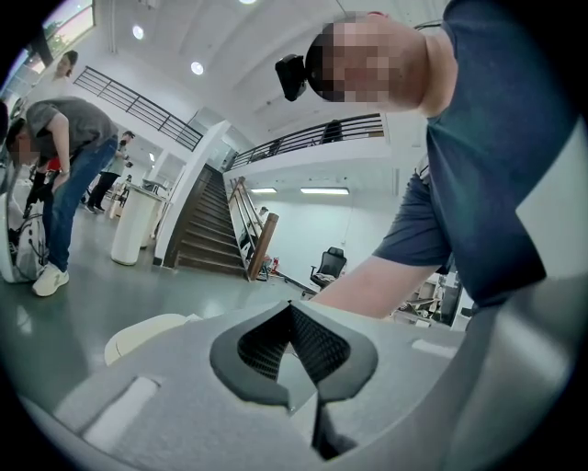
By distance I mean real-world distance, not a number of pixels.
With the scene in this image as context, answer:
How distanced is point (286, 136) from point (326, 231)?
9.979 feet

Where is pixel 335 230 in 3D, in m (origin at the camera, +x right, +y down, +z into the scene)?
(1.003, -0.131, 3.196)

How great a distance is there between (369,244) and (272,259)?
263.5cm

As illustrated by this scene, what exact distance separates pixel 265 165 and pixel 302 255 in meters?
2.593

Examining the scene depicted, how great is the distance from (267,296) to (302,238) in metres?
1.912

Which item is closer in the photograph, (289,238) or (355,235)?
(355,235)

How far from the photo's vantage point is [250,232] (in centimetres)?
329.4

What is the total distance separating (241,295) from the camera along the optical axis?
1.717 m

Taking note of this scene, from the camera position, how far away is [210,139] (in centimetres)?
147.3

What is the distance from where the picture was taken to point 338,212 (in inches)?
128.70

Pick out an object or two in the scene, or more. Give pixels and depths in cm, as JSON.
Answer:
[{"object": "staircase", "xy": [198, 235], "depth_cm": 218.0}]

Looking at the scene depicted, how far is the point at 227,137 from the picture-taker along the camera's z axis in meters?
5.310

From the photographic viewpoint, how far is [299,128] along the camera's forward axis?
4.631 meters

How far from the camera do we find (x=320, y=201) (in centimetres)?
364.7

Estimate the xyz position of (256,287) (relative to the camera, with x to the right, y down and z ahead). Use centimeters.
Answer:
(-63.6, 89.6, 228.3)

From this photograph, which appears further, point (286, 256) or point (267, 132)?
point (267, 132)

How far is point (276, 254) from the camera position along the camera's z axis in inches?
157.89

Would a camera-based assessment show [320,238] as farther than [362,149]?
Yes
